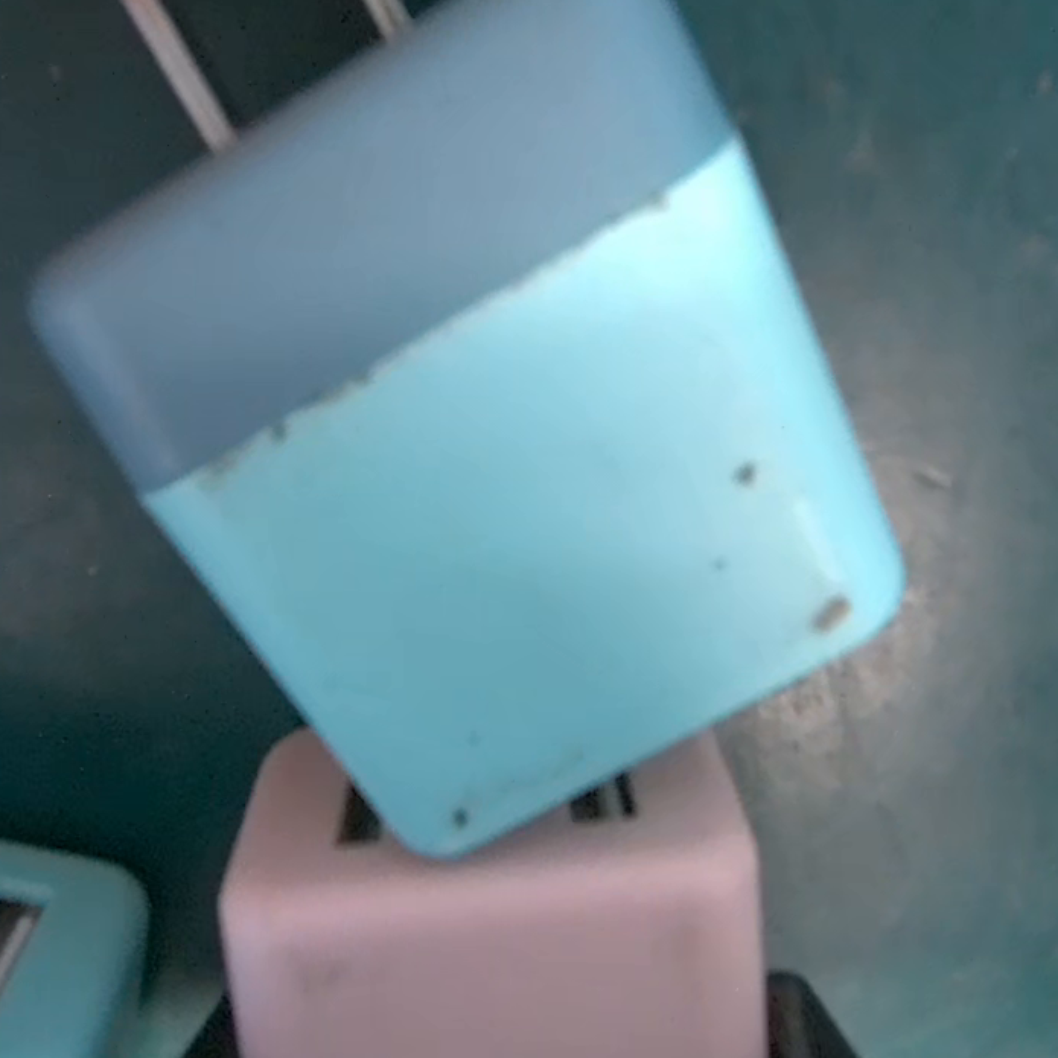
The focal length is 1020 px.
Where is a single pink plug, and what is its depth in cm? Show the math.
Pixel: (483, 1000)
Edge pixels: (230, 989), (766, 989)
Span in pixels = 766 − 230 = 536 px
Physical span ≈ 3.7 cm
Depth = focal length × physical span ÷ span in pixels = 1020 × 3.7 ÷ 536 = 7.0 cm
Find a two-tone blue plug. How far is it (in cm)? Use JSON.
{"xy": [498, 449], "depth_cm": 6.0}
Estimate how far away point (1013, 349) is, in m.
0.086
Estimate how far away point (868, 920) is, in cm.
10.4
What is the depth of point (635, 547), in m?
0.062
